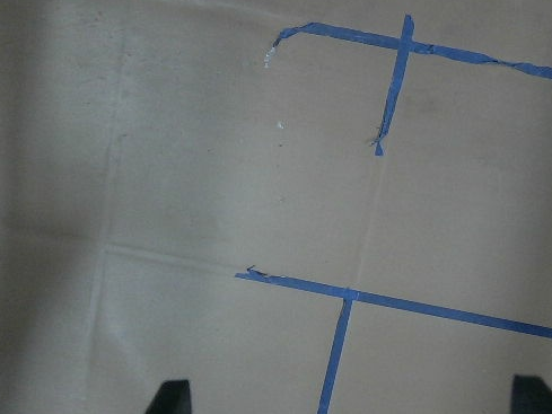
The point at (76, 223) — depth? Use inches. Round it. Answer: The range from the camera to the point at (76, 223) is 21 in.
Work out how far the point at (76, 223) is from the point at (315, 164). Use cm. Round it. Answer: A string stretched from the point at (76, 223) to the point at (315, 164) would measure 24 cm.
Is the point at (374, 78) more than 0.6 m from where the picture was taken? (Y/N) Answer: N
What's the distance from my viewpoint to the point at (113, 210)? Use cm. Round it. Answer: The point at (113, 210) has a depth from the camera of 52 cm.
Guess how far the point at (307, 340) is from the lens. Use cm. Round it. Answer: From the viewpoint of this photo, the point at (307, 340) is 52 cm away.
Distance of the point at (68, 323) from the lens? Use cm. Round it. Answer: The z-distance from the camera to the point at (68, 323) is 54 cm.
